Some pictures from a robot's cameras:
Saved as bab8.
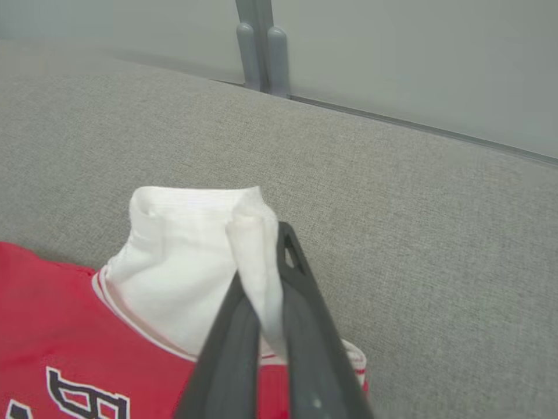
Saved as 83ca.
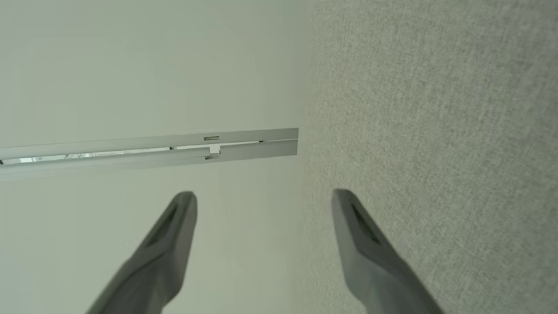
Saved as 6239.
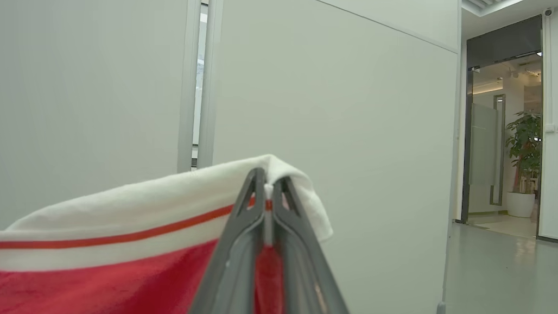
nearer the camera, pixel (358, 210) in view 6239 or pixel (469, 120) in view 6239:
pixel (358, 210) in view 6239
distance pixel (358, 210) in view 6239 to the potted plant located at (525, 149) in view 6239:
408.1 centimeters
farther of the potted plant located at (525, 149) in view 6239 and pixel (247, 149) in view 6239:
the potted plant located at (525, 149) in view 6239
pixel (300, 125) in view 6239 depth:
76.0 centimeters
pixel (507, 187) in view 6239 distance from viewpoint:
389.0 centimeters
